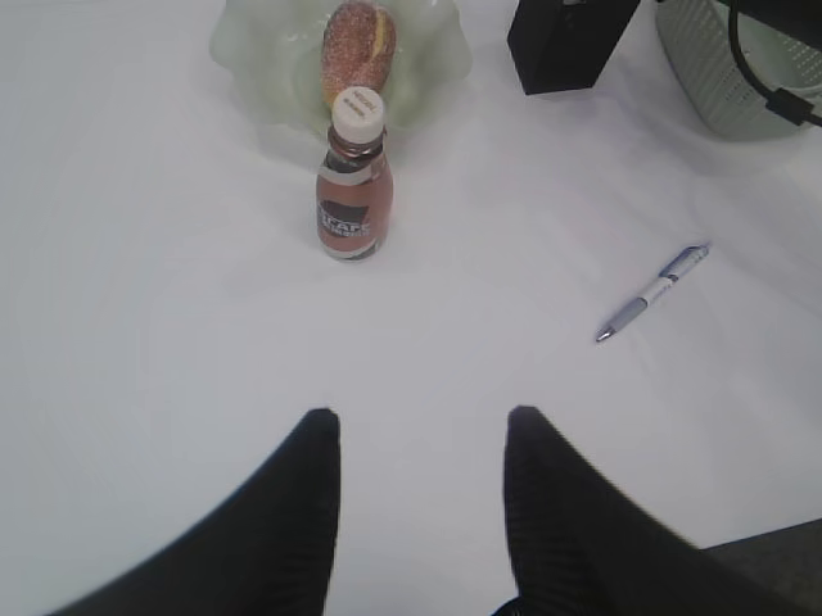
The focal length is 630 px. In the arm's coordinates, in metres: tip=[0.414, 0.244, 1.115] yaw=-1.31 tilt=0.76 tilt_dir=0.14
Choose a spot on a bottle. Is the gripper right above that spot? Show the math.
Bottle: at (353, 191)
Going straight down, the gripper lands at: (352, 520)
Gap right in the picture ≈ -0.014 m
Gap up in the picture ≈ 0.209 m
Picture right, in the arm's axes = (cos(yaw), sin(yaw)) = (cos(-1.31), sin(-1.31)) = (0.258, -0.966)
Picture up, in the arm's axes = (-sin(yaw), cos(yaw)) = (0.966, 0.258)
Move = gap right · picture right + gap up · picture up = -0.014 · (0.258, -0.966) + 0.209 · (0.966, 0.258) = (0.198, 0.067) m
New position = tip + move = (0.414, 0.244) + (0.198, 0.067) = (0.612, 0.311) m
Distance to move = √(0.198² + 0.067²) = 0.209 m
Lined up (within 0.02 m)? 0.209 ≥ 0.02, so no
